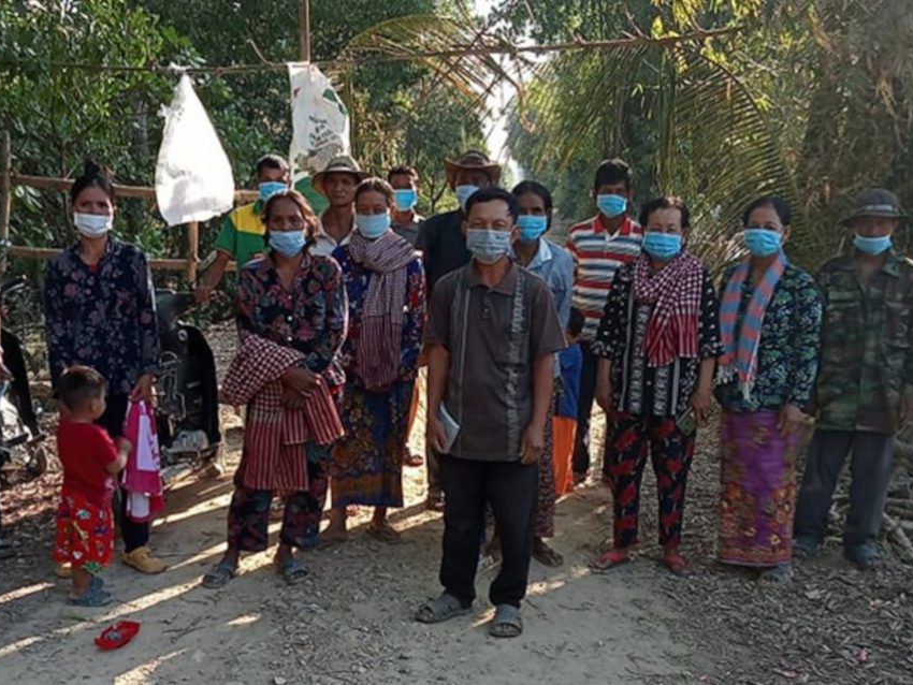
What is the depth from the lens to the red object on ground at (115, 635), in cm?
347.9
